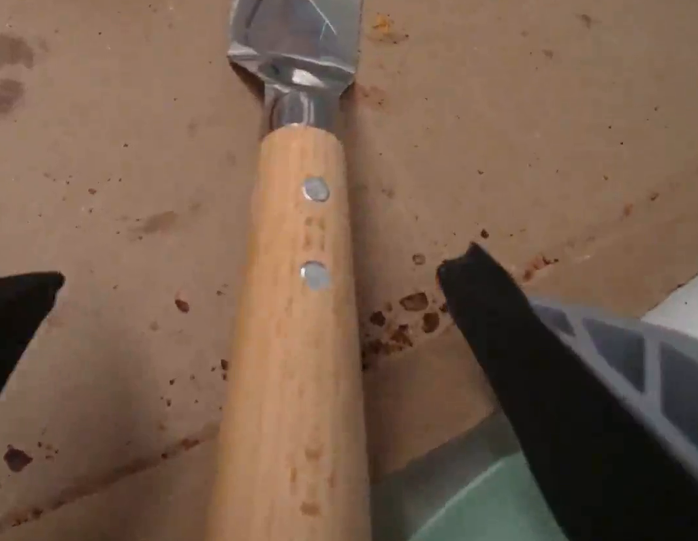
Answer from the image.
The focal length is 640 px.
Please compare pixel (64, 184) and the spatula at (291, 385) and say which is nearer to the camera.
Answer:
the spatula at (291, 385)
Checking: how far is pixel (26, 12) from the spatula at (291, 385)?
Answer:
6.0 inches
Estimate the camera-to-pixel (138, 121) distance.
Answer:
6.9 inches
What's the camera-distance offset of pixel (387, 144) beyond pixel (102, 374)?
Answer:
1.7 inches
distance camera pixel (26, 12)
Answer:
7.0 inches
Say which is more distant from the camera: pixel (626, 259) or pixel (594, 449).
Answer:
pixel (626, 259)
